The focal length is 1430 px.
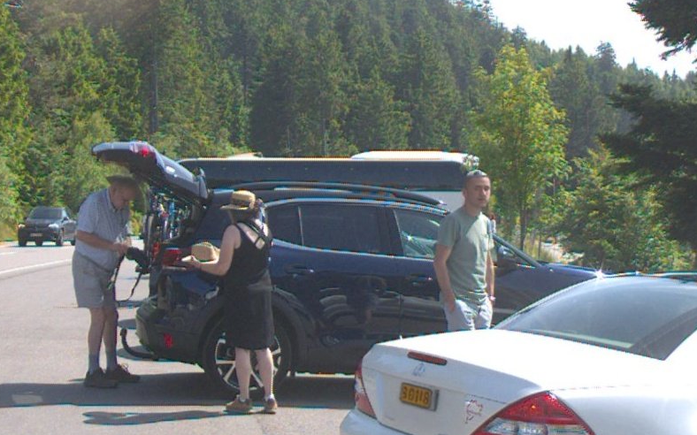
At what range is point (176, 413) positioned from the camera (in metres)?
10.5

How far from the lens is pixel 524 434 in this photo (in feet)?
18.1

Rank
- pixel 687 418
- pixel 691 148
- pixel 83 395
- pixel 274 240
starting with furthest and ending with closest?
pixel 691 148, pixel 83 395, pixel 274 240, pixel 687 418

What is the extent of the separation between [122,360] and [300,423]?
266 centimetres

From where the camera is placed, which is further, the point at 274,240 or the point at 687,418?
the point at 274,240

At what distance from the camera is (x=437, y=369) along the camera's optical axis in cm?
588

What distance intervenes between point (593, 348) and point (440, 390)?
2.12 feet

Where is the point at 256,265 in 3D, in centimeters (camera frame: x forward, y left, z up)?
(1051, 68, -34)

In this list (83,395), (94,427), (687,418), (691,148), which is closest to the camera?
(687,418)

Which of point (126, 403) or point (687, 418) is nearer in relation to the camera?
point (687, 418)

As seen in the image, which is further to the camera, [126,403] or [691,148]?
[691,148]

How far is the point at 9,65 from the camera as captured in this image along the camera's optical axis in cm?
7950

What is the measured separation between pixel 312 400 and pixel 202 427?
6.31 feet

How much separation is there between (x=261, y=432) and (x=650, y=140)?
48.7 ft

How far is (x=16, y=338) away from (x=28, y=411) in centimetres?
526

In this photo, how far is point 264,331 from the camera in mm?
10543

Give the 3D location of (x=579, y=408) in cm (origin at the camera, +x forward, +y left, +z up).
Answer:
(539, -87, -69)

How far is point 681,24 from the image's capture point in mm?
19980

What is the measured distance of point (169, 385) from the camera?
472 inches

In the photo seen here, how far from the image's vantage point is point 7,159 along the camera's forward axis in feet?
243

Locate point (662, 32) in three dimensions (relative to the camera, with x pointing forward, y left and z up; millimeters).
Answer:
(22679, -4950, 2788)

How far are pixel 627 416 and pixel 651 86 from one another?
57.8 ft

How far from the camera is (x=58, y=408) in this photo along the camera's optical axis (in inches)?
420
